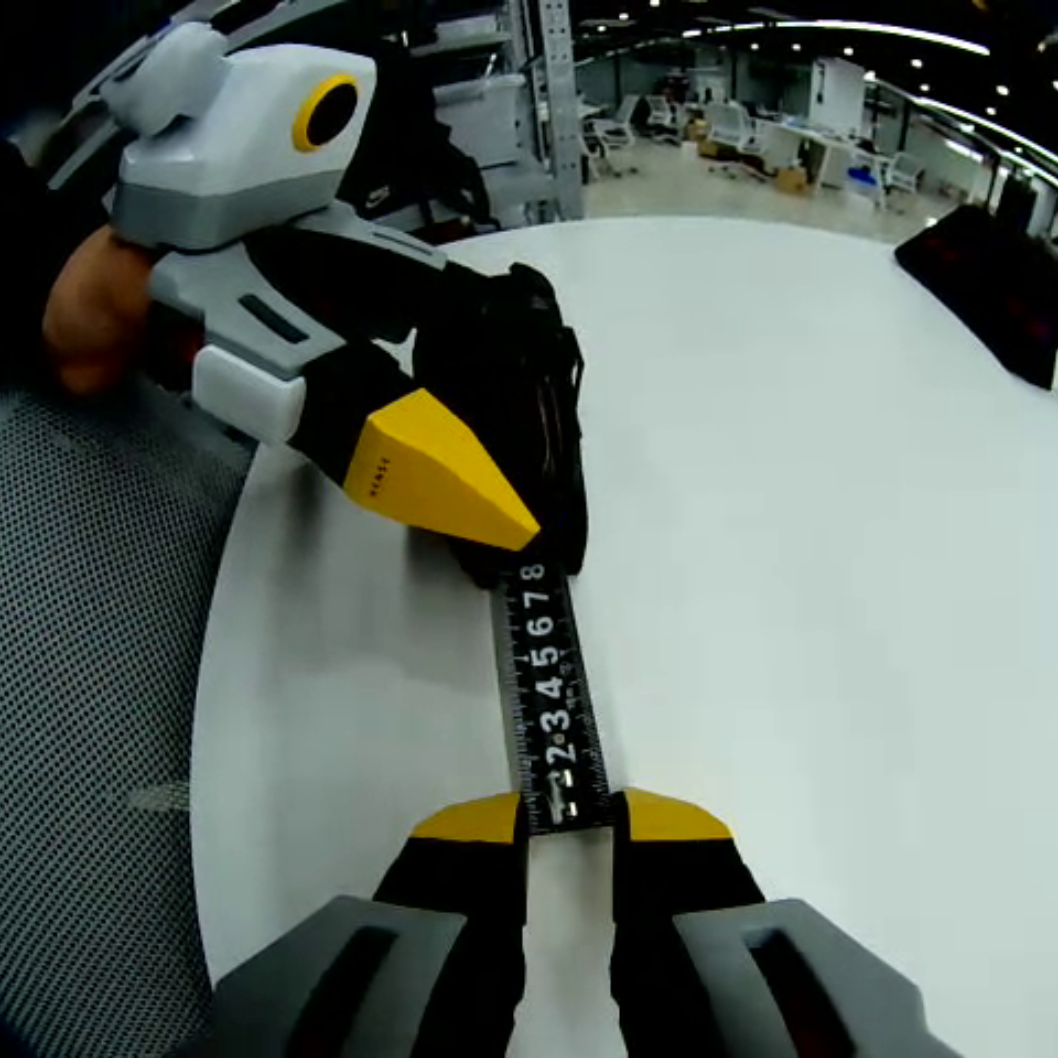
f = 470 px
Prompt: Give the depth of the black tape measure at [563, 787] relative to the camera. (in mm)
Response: 108 mm

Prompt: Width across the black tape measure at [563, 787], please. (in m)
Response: 0.021 m

